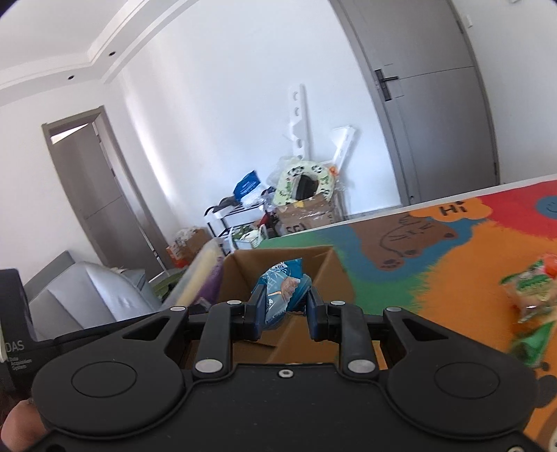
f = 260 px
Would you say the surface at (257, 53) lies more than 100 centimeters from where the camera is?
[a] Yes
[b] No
a
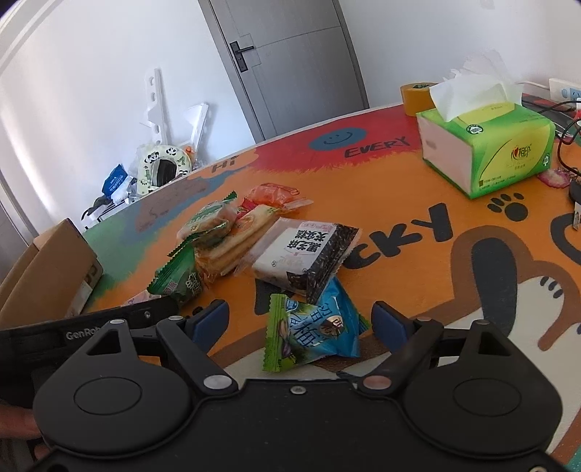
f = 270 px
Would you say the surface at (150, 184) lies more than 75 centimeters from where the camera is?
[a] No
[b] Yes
b
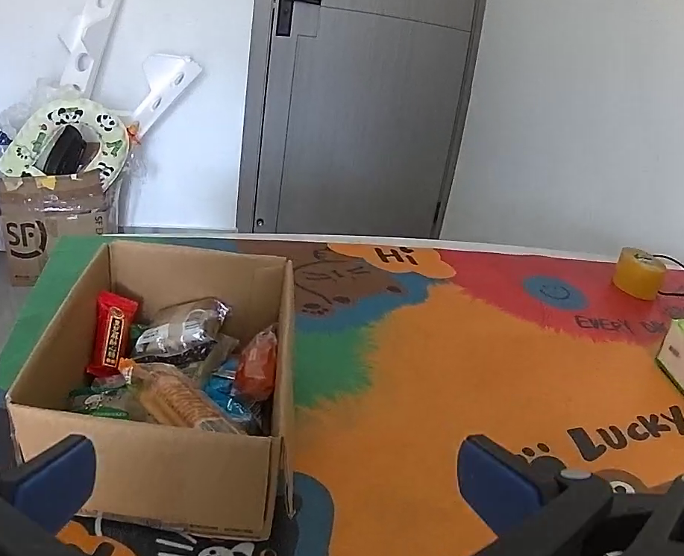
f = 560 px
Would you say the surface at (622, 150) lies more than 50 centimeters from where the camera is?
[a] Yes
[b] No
a
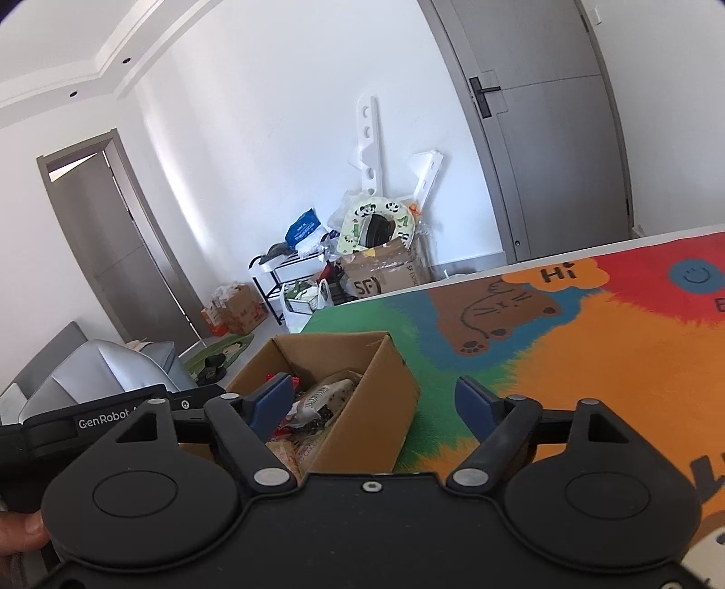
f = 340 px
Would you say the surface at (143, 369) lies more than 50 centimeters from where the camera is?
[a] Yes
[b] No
a
